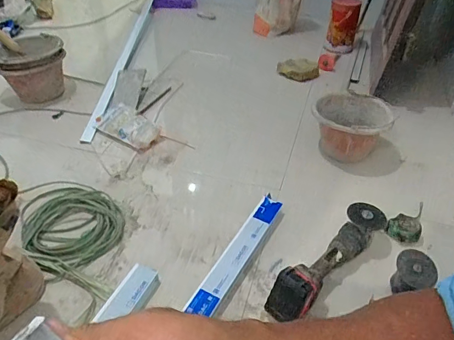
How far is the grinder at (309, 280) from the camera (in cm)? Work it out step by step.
Endpoints: (359, 203), (264, 308)
Real span ≈ 34.0 cm
Apparent span = √((359 - 264)² + (308 - 203)²) = 142 px
Focal length ≈ 390 px
Distance from the camera = focal length × real span / apparent span = 390 × 34.0 / 142 = 93.4 cm
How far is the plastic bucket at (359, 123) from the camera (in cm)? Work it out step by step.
Endpoints: (313, 114), (394, 114)
Real span ≈ 27.2 cm
Apparent span = 394 - 313 = 81 px
Distance from the camera = focal length × real span / apparent span = 390 × 27.2 / 81 = 131.0 cm
